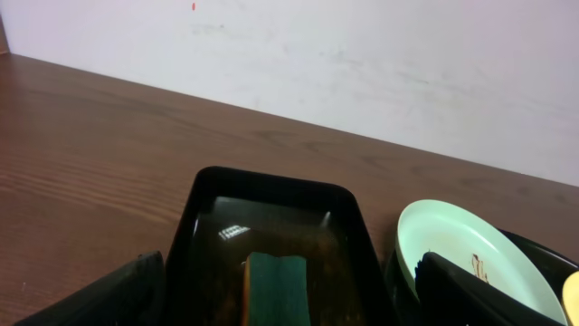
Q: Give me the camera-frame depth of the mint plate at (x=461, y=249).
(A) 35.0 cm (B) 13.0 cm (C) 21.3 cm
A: (A) 35.0 cm
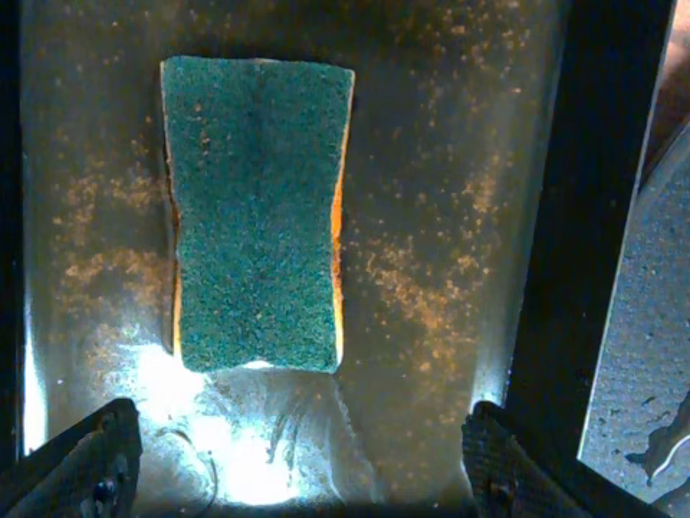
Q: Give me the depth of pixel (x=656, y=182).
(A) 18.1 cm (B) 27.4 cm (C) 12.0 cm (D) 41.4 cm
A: (A) 18.1 cm
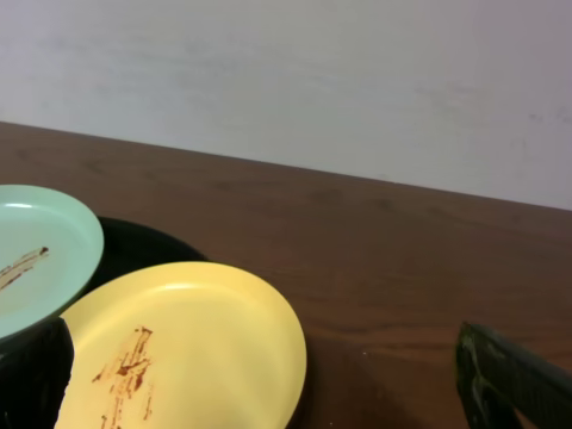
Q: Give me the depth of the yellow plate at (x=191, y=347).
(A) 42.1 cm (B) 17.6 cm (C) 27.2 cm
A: (C) 27.2 cm
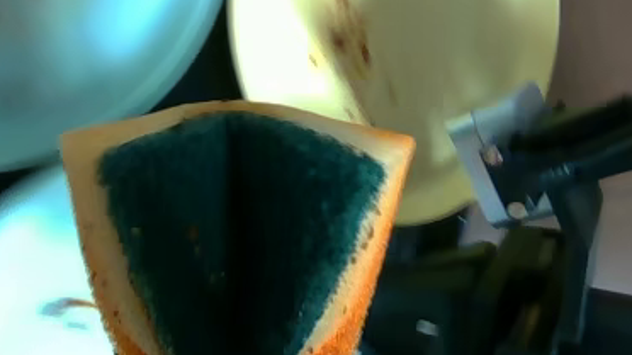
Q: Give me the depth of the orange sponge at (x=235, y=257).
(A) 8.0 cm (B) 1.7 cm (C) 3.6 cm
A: (A) 8.0 cm
